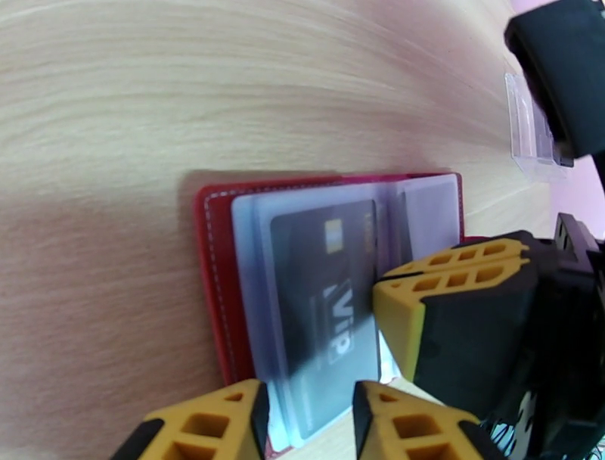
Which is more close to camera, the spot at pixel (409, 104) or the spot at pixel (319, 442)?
the spot at pixel (319, 442)
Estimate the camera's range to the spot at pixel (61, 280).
2.5 inches
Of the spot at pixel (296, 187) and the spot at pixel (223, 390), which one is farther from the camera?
the spot at pixel (296, 187)
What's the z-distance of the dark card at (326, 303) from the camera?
4.2 inches
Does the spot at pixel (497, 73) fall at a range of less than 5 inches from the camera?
no
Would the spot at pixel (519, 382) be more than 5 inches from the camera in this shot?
no
